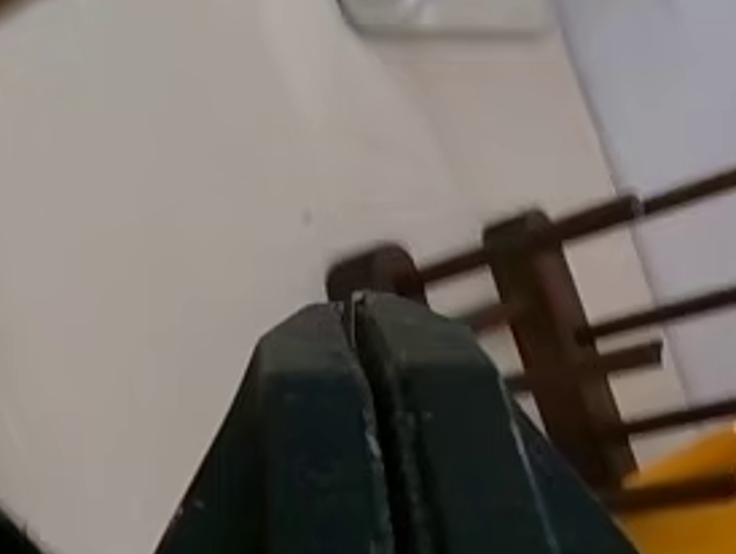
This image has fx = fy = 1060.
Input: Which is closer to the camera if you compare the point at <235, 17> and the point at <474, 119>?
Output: The point at <235, 17>
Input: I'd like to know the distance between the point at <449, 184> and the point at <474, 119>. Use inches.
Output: 2.0 inches
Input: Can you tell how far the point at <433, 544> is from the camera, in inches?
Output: 2.6 inches
